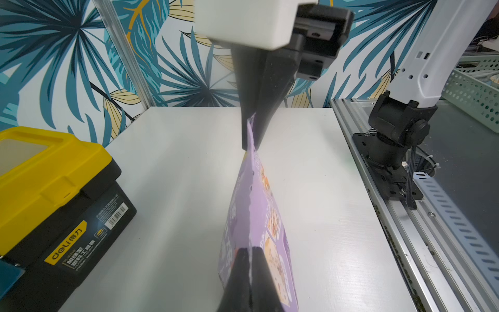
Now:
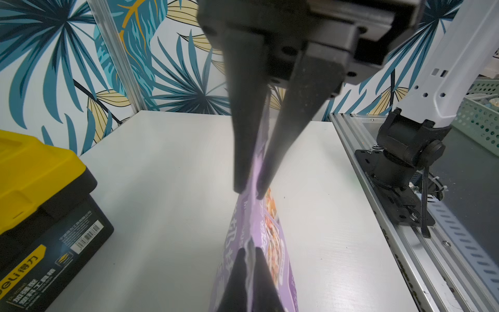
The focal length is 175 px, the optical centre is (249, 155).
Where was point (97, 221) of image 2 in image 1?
[123, 203]
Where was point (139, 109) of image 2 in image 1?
[149, 106]
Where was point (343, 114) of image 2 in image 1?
[343, 99]
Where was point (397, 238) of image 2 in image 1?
[387, 212]
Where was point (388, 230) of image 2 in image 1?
[379, 205]
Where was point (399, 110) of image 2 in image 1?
[388, 92]
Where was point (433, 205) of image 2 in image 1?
[424, 181]
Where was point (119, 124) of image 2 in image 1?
[132, 121]
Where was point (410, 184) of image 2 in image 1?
[404, 163]
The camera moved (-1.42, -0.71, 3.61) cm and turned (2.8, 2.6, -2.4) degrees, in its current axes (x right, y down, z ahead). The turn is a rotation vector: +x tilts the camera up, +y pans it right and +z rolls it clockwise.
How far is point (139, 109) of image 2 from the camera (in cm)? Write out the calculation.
In image 1: (149, 106)
Lens distortion: small
Without the rotation = (149, 106) rotated by (-2.8, -2.6, 2.4) degrees = (142, 110)
Parallax in x = 142 - 139 = 3 px, too small to triangulate
Depth ≈ 69.1 cm
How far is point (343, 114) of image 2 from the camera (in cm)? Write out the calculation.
In image 1: (343, 99)
Lens distortion: small
Without the rotation = (343, 99) rotated by (-2.8, -2.6, 2.4) degrees = (334, 113)
Parallax in x = 334 - 343 = -9 px, too small to triangulate
Depth ≈ 63.8 cm
